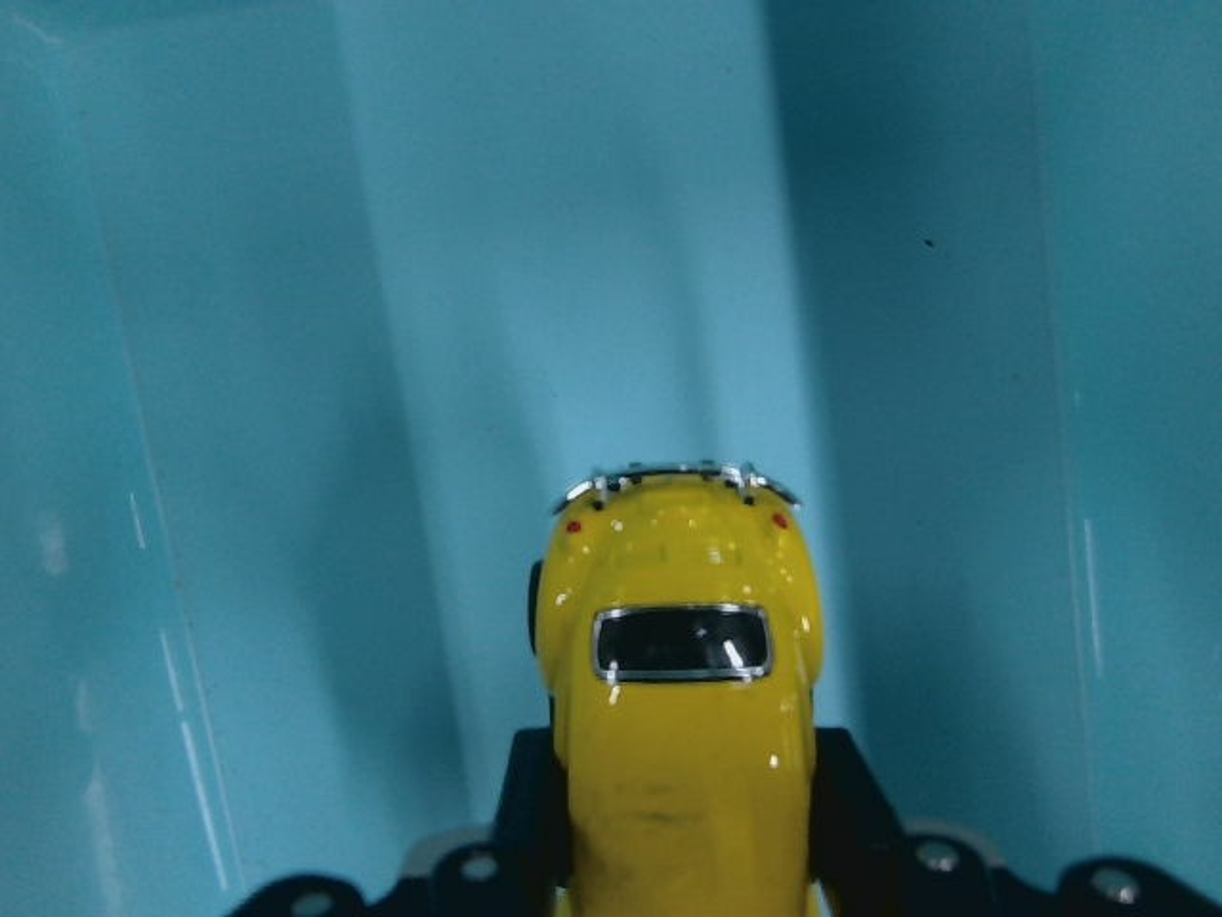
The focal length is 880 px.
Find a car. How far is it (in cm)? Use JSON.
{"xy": [676, 616], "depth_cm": 12.9}
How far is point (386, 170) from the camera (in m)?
0.201
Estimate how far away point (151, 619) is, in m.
0.210
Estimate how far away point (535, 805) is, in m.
0.129
